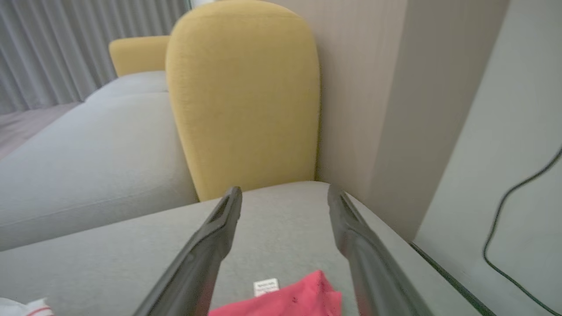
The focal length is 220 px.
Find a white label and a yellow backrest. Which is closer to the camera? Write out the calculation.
White label: at (266, 287), depth: about 23.8 cm
Yellow backrest: at (242, 100), depth: about 40.0 cm
Comparison: 23.8 < 40.0
Closer to the camera: white label
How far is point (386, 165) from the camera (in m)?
0.42
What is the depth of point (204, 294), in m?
0.07
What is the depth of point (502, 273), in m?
0.44
